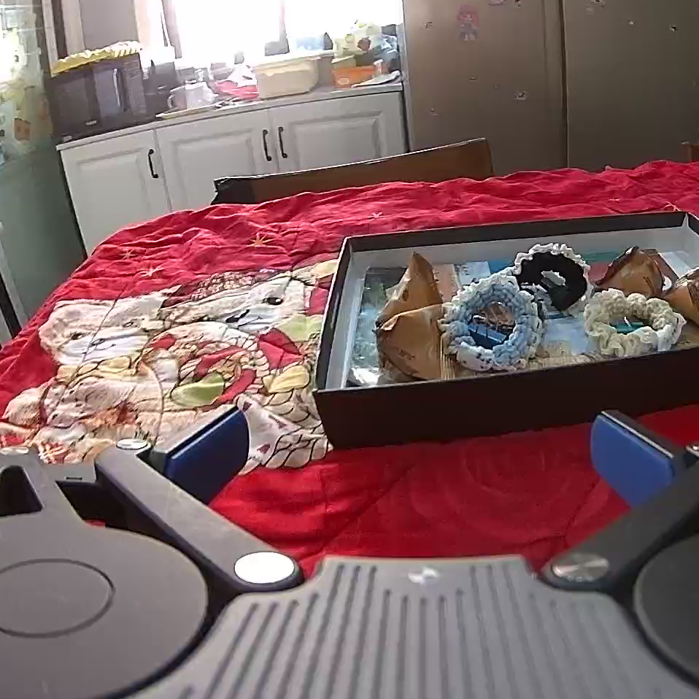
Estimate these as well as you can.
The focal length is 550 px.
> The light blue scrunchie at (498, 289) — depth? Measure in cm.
Around 34.8 cm.
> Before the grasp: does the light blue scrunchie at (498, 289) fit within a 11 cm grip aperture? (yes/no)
yes
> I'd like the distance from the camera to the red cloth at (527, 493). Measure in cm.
Close to 24.8 cm.
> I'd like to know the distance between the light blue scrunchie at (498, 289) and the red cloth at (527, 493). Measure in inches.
That's roughly 5.5 in.
